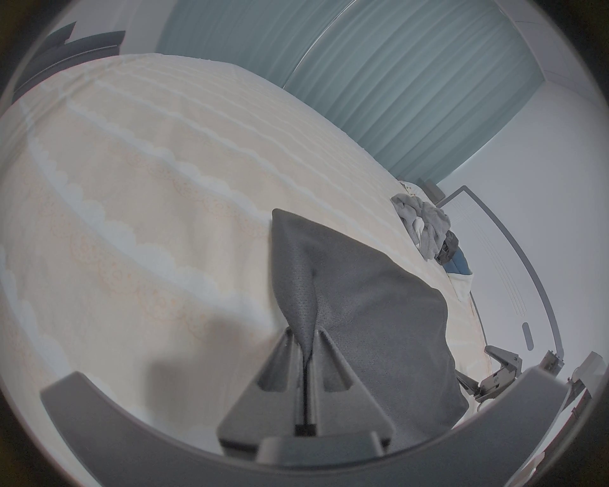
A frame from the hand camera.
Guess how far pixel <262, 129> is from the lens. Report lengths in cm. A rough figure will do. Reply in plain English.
The camera is separated from pixel <262, 129> by 24 cm.
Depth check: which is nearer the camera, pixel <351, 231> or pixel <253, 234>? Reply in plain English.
Of pixel <351, 231> and pixel <253, 234>, the lower depth value goes to pixel <253, 234>.
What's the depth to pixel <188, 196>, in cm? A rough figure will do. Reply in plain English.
The distance from the camera to pixel <188, 196> is 11 cm.
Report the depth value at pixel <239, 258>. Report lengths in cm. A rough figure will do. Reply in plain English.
Along the camera's viewing axis, pixel <239, 258> is 11 cm out.
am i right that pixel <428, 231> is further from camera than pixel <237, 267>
Yep.
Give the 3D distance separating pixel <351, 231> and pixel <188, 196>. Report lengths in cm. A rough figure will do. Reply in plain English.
As the crow flies, pixel <351, 231> to pixel <188, 196> is 19 cm.
